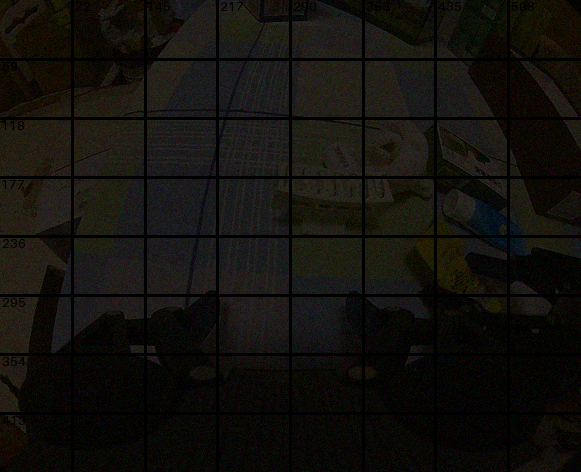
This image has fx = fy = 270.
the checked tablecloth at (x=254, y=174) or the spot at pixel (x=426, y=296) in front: The spot at pixel (x=426, y=296).
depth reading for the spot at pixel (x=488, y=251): 224 millimeters.
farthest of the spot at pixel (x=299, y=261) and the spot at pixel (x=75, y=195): The spot at pixel (x=75, y=195).
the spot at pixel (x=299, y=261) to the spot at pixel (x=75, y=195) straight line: 318 millimeters.
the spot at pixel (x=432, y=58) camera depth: 390 millimeters.
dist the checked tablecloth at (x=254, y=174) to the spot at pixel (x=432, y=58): 452 millimeters.
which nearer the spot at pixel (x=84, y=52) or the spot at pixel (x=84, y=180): The spot at pixel (x=84, y=180).
